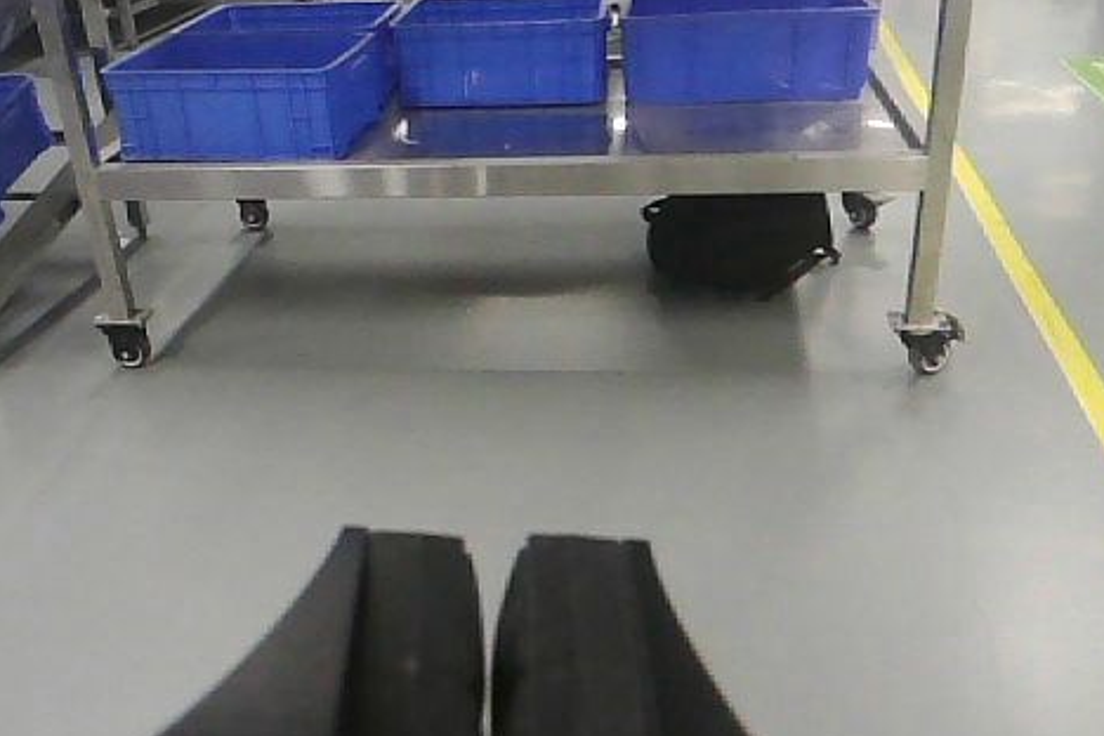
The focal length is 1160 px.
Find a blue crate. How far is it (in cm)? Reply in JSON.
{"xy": [718, 43], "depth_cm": 211.6}
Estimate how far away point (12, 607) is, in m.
1.546
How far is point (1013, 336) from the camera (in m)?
2.064
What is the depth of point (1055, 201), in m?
2.613
